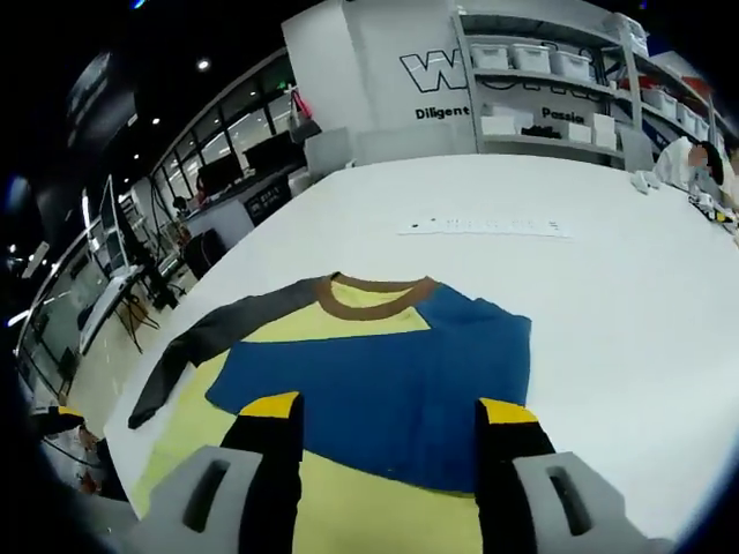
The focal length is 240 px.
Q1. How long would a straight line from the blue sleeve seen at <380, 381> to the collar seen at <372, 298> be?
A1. 4.1 in

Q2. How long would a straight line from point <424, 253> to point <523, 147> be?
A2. 85.7 in

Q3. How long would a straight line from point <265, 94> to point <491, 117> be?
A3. 120.3 in

